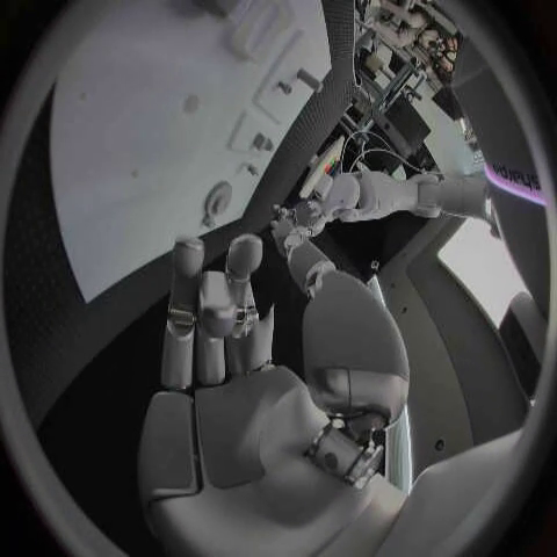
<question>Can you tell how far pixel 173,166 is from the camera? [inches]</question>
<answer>About 5.4 in.</answer>
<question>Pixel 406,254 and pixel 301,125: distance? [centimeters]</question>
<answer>About 278.0 cm.</answer>
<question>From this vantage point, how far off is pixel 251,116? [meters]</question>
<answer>About 0.183 m.</answer>
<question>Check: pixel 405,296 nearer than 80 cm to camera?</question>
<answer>No.</answer>
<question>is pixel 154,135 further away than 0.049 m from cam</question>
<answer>Yes.</answer>
